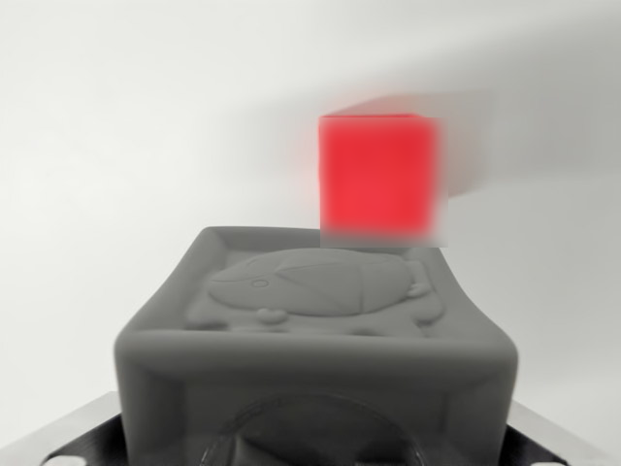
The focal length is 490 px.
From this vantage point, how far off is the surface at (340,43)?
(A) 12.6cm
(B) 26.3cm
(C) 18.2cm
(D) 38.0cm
B
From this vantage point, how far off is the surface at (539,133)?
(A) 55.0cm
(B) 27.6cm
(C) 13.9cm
B
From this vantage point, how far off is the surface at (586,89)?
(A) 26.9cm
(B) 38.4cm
A
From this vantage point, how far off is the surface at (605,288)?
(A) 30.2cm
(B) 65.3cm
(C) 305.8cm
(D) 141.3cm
A
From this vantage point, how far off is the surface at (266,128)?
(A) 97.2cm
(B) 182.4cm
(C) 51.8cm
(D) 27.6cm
D
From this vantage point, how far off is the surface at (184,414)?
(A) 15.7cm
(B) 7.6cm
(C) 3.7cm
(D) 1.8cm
B
